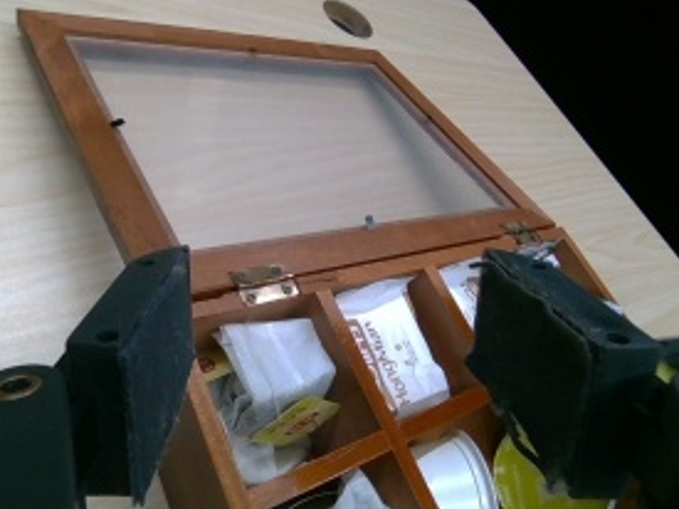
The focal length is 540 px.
Range to the spot at (630, 418)?
75 millimetres
Tell me the distance from the viewpoint to the spot at (413, 445).
210 millimetres
How far from the camera would you say the spot at (114, 463) is?
70 millimetres
how far is the spot at (433, 186) from the spot at (630, 418) in real life
322 millimetres
Can you tell me which is farther away, the spot at (317, 129) or the spot at (470, 460)?
the spot at (317, 129)
Am I right that the spot at (433, 186) is closer to the camera than the spot at (601, 216), or not? (yes/no)
yes
How far is the spot at (317, 129) from the spot at (470, 460)?
228 millimetres
Measure the straight-line distance from the spot at (114, 463) to the spot at (413, 445).
159 millimetres
